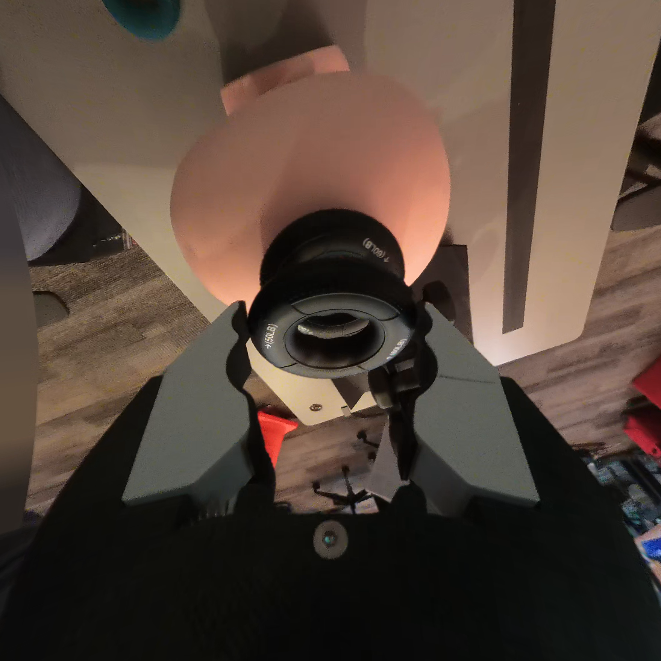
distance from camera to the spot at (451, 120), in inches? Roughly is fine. 16
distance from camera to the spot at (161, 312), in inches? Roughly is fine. 55
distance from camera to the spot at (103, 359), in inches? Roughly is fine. 61
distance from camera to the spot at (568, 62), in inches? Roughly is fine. 15
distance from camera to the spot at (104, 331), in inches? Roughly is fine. 57
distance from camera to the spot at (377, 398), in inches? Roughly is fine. 18
